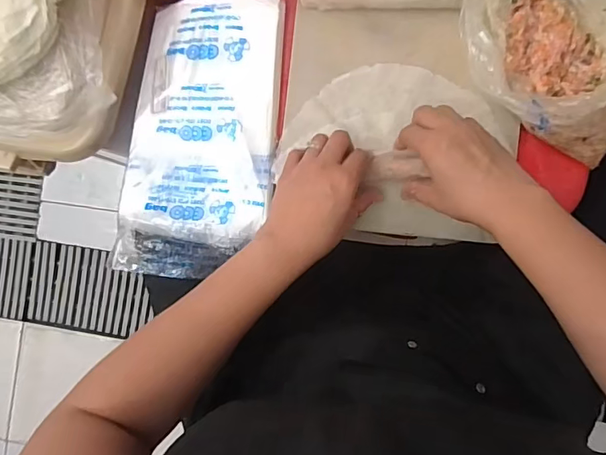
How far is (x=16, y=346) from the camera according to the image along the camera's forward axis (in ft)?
4.095

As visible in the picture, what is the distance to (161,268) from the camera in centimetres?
55.6

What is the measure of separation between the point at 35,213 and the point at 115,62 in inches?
32.56

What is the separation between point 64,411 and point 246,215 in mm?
269

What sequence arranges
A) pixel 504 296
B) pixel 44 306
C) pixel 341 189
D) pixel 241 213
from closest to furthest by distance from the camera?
pixel 341 189 → pixel 504 296 → pixel 241 213 → pixel 44 306

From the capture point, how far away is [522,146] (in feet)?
1.703

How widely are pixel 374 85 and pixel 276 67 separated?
11.6cm

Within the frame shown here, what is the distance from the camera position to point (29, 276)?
1277 millimetres

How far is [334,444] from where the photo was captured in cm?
23.3

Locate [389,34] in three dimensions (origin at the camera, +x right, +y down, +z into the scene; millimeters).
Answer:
(99, -218, 554)

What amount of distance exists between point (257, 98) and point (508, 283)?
348 millimetres

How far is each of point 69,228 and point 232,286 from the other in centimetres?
102.5

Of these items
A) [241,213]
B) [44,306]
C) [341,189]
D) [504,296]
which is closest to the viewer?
[341,189]

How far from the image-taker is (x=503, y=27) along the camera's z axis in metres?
0.494

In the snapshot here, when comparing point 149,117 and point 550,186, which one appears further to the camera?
point 149,117

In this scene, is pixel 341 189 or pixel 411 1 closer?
pixel 341 189

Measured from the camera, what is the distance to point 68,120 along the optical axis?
581 millimetres

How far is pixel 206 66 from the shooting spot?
22.66 inches

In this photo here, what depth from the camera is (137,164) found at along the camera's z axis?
58.6cm

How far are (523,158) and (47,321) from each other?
3.997ft

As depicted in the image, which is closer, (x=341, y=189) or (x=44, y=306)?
(x=341, y=189)

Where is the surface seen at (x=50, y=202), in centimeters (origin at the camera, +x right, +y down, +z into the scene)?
(-65.1, -6.3, 126.4)

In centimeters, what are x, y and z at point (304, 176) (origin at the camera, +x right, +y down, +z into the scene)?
(0.2, -4.9, 46.5)
